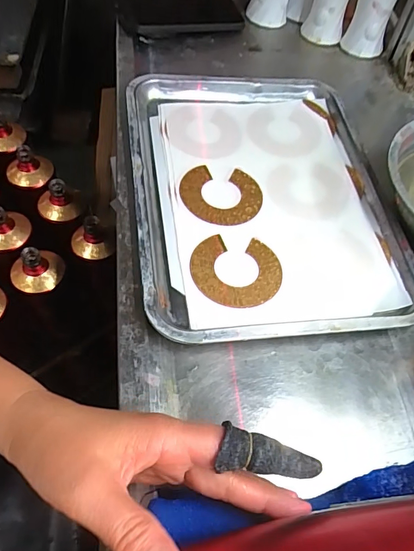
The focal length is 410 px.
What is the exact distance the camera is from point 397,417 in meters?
0.327

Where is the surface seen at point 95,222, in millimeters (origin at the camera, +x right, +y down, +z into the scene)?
(-167, -75, 643)

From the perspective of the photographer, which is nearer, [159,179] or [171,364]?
[171,364]

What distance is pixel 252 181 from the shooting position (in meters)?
0.464

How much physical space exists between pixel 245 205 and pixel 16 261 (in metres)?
0.380

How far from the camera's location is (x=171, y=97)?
0.522m

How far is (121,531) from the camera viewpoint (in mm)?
168

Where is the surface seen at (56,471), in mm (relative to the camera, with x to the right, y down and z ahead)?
(-69, 90, 179)

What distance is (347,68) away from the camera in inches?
25.07

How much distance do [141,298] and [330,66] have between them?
488 millimetres

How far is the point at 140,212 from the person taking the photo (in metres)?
0.396

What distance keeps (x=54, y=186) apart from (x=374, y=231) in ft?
1.597

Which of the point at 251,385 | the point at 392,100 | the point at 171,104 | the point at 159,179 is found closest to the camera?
the point at 251,385

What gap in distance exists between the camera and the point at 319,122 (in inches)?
20.66

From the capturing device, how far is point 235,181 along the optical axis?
46.1 cm

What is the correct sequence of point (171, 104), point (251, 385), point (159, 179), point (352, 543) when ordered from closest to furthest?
point (352, 543) → point (251, 385) → point (159, 179) → point (171, 104)

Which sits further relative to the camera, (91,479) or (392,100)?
(392,100)

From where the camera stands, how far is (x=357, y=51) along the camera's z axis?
2.105 feet

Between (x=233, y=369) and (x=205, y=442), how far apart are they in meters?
0.130

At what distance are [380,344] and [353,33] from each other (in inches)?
19.00

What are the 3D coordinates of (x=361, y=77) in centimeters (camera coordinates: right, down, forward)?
(21.5, -26.8, 61.7)

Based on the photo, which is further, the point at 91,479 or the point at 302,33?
the point at 302,33

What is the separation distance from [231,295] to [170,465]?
0.606ft
